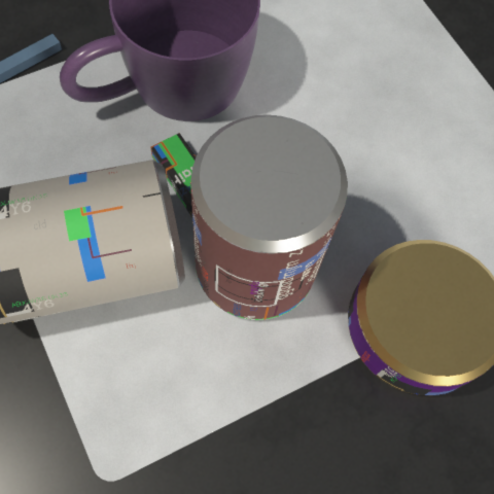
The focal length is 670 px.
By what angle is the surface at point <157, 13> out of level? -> about 81 degrees
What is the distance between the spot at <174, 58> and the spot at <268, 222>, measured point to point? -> about 135 mm
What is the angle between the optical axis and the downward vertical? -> about 24 degrees
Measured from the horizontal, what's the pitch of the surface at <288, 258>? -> about 90 degrees
